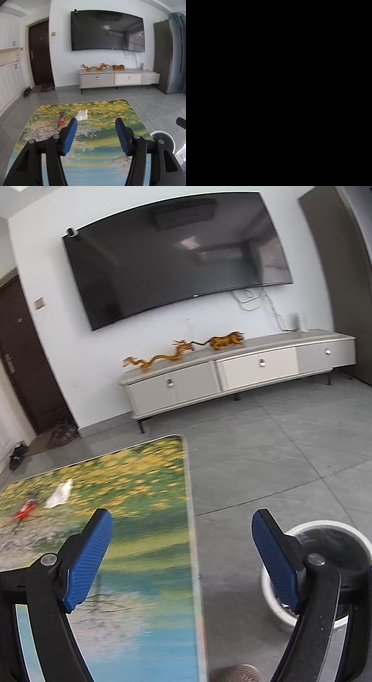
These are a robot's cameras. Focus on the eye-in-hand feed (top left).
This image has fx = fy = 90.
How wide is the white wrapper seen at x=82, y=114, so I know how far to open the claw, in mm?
I'd put it at 61 mm.
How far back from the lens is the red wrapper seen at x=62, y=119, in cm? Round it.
About 38 cm from the camera.
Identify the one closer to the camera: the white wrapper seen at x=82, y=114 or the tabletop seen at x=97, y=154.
Closer: the tabletop
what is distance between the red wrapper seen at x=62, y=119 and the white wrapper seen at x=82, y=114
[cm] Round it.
About 10 cm, straight-line.
